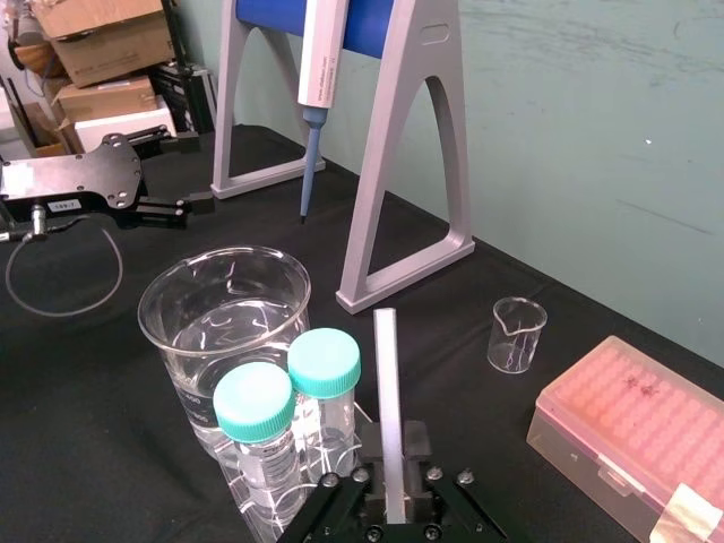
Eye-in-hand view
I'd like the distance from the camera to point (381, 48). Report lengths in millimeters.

329 mm.

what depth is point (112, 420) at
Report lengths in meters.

0.320 m.

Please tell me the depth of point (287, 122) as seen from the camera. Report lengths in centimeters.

128.9 cm.

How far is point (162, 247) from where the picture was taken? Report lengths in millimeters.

495 mm.

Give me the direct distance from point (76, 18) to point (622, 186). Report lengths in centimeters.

161.2 cm.

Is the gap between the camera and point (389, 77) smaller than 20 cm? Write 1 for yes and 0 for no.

0

